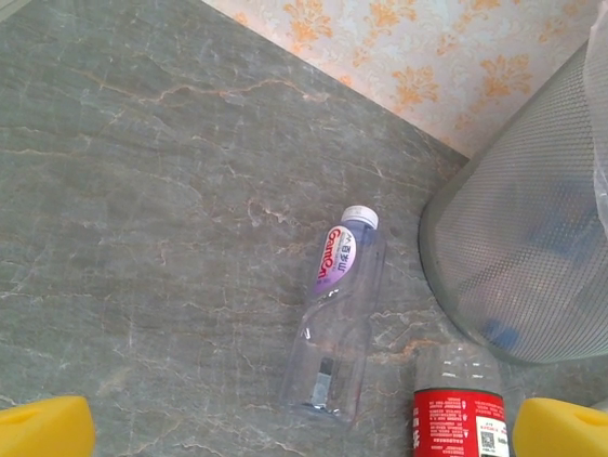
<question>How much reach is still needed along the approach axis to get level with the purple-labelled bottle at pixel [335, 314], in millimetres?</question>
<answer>232 millimetres.</answer>
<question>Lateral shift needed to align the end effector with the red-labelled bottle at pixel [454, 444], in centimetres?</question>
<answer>10.5 centimetres to the right.</answer>
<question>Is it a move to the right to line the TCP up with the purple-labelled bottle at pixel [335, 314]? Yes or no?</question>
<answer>Yes.</answer>
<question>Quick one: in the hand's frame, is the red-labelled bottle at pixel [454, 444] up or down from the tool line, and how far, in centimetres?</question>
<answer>16.8 centimetres down.</answer>
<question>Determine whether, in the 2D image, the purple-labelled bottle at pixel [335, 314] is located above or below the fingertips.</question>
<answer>Above.</answer>
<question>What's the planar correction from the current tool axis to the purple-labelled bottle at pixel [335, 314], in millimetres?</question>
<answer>27 millimetres to the right and 123 millimetres down.</answer>
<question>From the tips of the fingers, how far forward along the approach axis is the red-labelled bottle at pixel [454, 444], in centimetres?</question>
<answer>14.0 centimetres.</answer>
